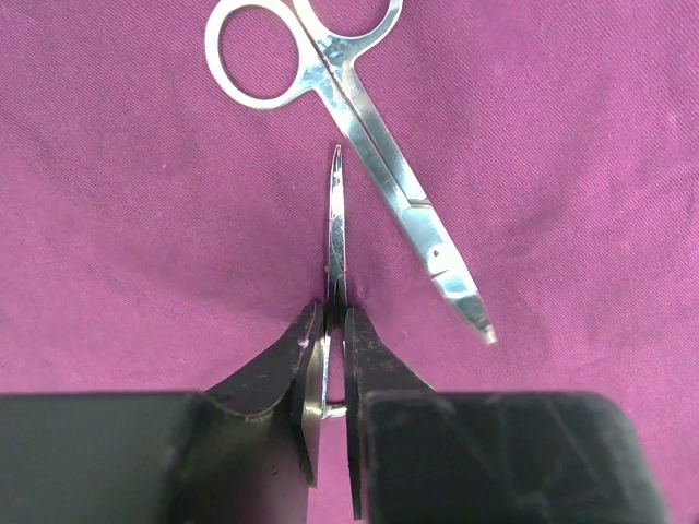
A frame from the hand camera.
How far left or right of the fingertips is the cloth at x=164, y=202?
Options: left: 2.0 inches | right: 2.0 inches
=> left: 2.0 inches
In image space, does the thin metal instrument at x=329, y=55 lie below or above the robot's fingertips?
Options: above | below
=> above
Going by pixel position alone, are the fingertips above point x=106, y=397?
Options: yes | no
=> yes
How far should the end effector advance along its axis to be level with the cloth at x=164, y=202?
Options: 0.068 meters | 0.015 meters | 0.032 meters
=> 0.015 meters
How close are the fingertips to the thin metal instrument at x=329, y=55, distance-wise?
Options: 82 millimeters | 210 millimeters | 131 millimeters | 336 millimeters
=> 82 millimeters
